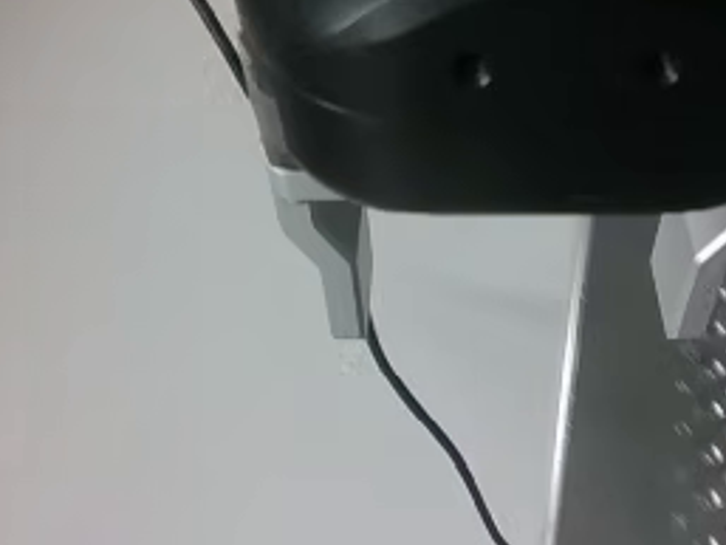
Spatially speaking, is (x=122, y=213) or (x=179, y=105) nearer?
(x=122, y=213)

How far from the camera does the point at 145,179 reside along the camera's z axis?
18.08 inches

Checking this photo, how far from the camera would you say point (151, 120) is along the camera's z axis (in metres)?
0.48

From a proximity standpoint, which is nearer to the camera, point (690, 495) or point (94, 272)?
point (690, 495)

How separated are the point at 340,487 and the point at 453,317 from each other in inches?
3.66

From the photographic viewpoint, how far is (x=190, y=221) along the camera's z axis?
17.47 inches

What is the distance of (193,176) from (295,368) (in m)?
0.12

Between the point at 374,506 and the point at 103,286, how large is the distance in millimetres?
173

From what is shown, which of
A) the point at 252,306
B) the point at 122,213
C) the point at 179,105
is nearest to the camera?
the point at 252,306

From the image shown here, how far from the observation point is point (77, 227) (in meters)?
0.45

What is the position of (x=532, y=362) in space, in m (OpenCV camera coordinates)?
(0.077, 0.041, 0.385)

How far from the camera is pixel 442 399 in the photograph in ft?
1.25

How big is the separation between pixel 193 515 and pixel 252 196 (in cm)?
16.1

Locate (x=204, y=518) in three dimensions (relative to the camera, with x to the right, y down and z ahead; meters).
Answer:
(-0.067, 0.105, 0.375)

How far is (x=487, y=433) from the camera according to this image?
0.37 metres

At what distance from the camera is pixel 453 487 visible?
366 millimetres

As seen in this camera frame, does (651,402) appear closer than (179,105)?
Yes

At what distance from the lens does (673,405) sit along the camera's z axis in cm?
36.7

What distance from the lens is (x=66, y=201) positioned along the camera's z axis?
462 mm

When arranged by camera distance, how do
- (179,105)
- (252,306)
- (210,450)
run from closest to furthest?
1. (210,450)
2. (252,306)
3. (179,105)

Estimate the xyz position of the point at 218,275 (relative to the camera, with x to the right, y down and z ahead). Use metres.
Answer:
(-0.070, 0.001, 0.427)

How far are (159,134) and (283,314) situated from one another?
131 mm

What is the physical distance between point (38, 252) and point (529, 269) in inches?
9.56
